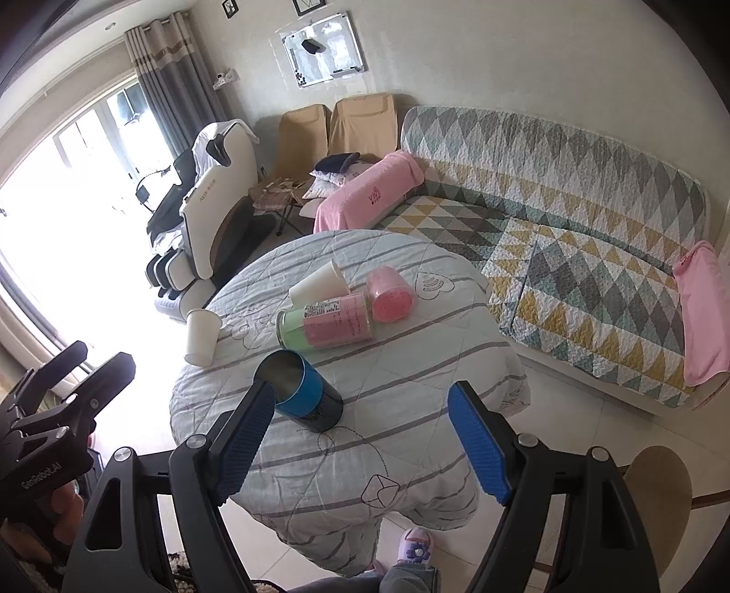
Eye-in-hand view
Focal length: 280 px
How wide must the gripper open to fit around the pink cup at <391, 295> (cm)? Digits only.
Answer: 6.2
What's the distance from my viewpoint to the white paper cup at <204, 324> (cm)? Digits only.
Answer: 44.7
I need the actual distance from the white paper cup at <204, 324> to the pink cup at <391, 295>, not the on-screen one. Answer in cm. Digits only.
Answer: 32.9
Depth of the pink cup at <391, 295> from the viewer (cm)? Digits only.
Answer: 38.7
